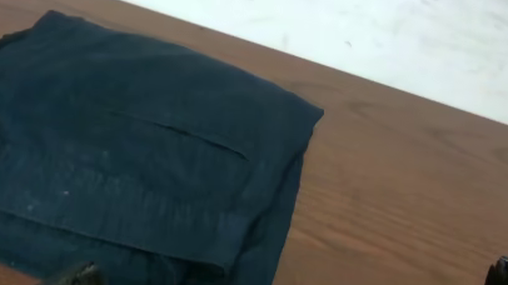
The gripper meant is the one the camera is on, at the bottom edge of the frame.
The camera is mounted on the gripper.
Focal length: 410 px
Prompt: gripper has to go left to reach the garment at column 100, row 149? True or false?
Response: true

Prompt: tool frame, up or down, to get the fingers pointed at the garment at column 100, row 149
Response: down

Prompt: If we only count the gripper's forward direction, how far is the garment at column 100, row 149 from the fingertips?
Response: 0.169 m

